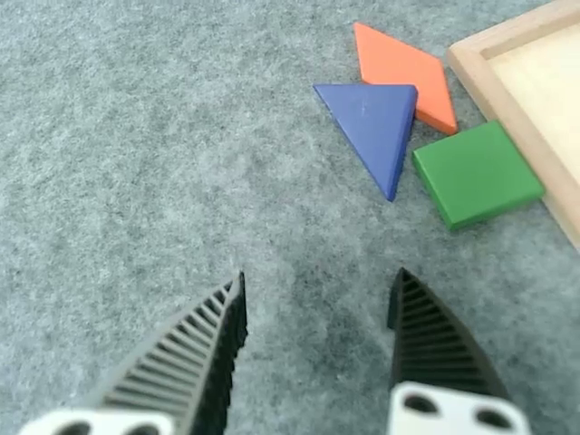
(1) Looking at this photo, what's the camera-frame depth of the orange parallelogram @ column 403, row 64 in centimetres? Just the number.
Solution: 18.4
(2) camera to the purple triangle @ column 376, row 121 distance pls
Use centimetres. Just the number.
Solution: 17.3
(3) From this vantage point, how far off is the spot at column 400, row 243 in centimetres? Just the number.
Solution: 16.4
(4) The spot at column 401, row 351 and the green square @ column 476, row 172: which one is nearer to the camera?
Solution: spot at column 401, row 351
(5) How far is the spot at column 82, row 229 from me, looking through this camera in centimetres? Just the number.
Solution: 19.6
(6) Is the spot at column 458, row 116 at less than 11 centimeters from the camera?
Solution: nope
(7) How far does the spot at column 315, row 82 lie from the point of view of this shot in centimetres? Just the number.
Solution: 20.2
